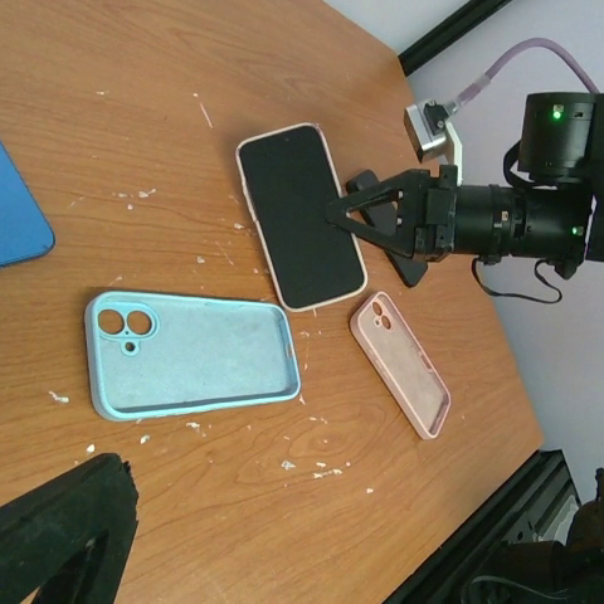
Getting the blue phone to the case at (209, 352) means moving it which way on screen, right or left?
Answer: right
Toward the blue phone, does the case at (209, 352) need to move up or down in the image?
Answer: up
The case at (209, 352) narrower than 10 centimetres? True or false?
Answer: true
